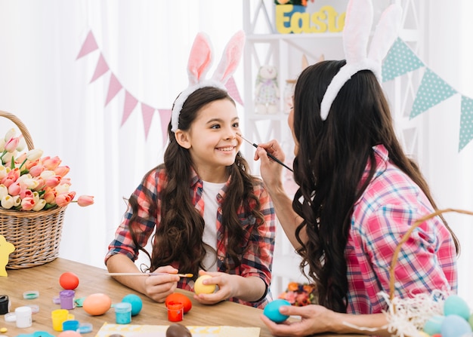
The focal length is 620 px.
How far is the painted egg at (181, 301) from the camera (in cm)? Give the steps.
Endpoints: (166, 297), (191, 307)
Actual size ≈ 6.1 cm
Size in pixels = √((191 - 166)² + (307 - 297)²) = 27 px
Depth = focal length · actual size / size in pixels = 620 · 6.1 / 27 = 140.1 cm
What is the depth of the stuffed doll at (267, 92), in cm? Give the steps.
Endpoints: (267, 65), (267, 114)
Actual size ≈ 22.7 cm
Size in pixels = 114 - 65 = 49 px
Depth = focal length · actual size / size in pixels = 620 · 22.7 / 49 = 287.2 cm
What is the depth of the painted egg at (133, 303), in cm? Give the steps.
Endpoints: (126, 295), (139, 313)
Actual size ≈ 5.1 cm
Size in pixels = √((139 - 126)² + (313 - 295)²) = 22 px
Depth = focal length · actual size / size in pixels = 620 · 5.1 / 22 = 143.7 cm
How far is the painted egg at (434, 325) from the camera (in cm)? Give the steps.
Endpoints: (423, 331), (444, 316)
Actual size ≈ 4.1 cm
Size in pixels = √((444 - 423)² + (331 - 316)²) = 26 px
Depth = focal length · actual size / size in pixels = 620 · 4.1 / 26 = 97.8 cm
